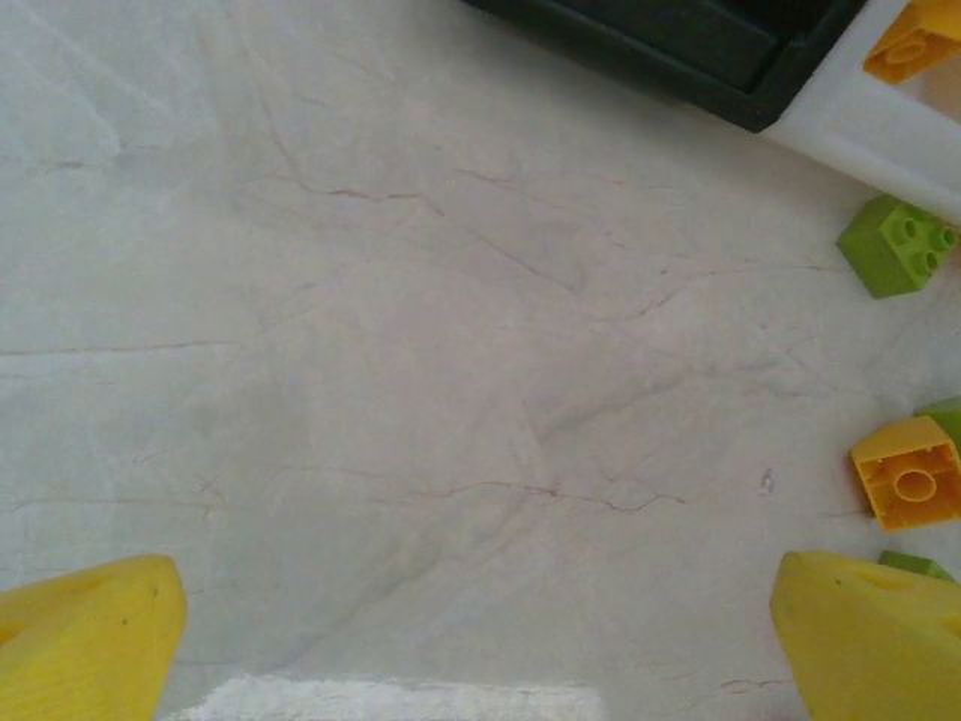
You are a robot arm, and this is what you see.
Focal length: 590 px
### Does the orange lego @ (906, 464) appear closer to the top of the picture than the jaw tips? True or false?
True.

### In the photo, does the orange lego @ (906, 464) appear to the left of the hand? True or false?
false

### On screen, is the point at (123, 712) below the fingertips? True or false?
True.

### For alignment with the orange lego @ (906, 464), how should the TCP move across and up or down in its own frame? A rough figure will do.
Shift 0.17 metres right and 0.06 metres down.

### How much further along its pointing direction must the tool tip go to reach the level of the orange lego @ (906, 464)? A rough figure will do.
0.11 metres from the fingertips.

